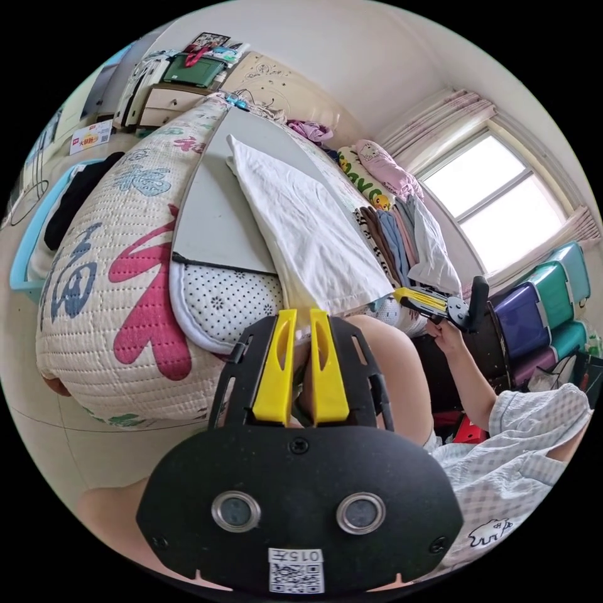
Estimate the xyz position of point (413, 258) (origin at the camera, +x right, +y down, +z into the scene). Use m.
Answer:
(0.392, -0.174, 0.546)

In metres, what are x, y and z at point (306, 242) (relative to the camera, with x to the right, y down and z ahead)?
(0.004, -0.095, 0.249)

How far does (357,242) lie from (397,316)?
25.2 cm

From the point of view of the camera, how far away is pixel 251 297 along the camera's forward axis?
17.6cm

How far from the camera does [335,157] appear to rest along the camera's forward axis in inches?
57.66

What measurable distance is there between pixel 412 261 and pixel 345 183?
829 mm

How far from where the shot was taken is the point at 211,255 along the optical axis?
15.9cm

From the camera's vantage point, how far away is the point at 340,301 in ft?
0.812

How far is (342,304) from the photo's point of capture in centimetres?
24.9

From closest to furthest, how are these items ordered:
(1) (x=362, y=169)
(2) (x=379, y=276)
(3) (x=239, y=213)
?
1. (3) (x=239, y=213)
2. (2) (x=379, y=276)
3. (1) (x=362, y=169)

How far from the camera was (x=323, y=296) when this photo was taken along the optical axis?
0.742 ft

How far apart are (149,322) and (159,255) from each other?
6.6cm

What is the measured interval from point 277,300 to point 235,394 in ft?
0.456

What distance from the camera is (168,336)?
0.392 feet

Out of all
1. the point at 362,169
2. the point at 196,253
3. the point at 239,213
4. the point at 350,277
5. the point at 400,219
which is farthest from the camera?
the point at 362,169

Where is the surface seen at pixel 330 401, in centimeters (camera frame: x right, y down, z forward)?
(1.0, 3.8, 6.4)

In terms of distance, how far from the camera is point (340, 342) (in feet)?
0.301

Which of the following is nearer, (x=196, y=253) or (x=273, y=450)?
(x=273, y=450)

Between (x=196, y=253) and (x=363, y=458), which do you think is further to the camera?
(x=196, y=253)

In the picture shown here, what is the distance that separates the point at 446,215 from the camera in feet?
4.322

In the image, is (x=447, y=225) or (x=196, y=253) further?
(x=447, y=225)

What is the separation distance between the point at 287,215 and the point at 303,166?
1.582 ft

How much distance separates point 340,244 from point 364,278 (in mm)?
77
